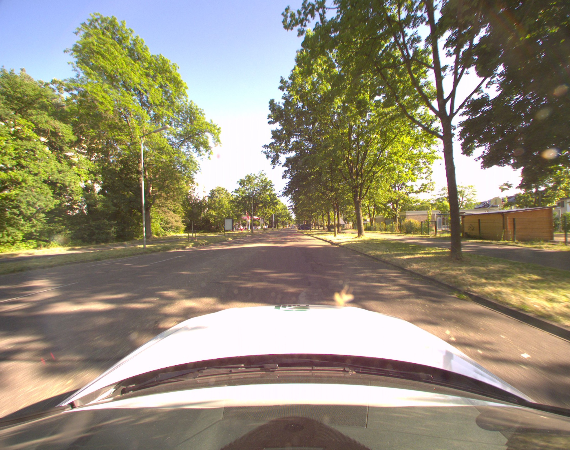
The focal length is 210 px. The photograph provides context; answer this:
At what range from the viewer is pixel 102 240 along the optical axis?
69.8ft

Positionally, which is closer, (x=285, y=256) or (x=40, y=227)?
(x=285, y=256)

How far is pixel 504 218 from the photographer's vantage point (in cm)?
1428

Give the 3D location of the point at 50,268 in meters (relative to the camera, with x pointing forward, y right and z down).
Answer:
(9.92, -11.09, 2.04)

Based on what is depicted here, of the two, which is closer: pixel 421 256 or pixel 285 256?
pixel 421 256

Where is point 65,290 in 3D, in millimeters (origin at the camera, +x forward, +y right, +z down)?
(5654, -5933, 1742)

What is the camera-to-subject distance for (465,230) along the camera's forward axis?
1797cm

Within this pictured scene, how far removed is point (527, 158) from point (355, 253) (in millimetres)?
10775

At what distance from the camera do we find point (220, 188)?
211 ft

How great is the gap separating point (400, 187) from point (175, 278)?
35.8m

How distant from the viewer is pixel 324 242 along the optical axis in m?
19.8

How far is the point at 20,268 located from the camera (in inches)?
362

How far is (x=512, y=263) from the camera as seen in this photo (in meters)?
6.77

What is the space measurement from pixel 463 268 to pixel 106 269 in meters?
12.9

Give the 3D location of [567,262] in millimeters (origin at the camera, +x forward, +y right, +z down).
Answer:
(6787, 8870, 1227)

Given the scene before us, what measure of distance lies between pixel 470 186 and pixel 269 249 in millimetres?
71757

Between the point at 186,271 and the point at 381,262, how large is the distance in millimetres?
7500

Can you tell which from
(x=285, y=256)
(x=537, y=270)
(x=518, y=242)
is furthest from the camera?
(x=518, y=242)

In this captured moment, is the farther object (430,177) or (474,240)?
(430,177)

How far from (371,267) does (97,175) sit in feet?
95.0

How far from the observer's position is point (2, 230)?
1388cm

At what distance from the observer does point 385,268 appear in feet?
24.5

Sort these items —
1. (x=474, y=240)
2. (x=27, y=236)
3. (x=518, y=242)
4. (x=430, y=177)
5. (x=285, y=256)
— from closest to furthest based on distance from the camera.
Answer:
(x=285, y=256), (x=518, y=242), (x=474, y=240), (x=27, y=236), (x=430, y=177)
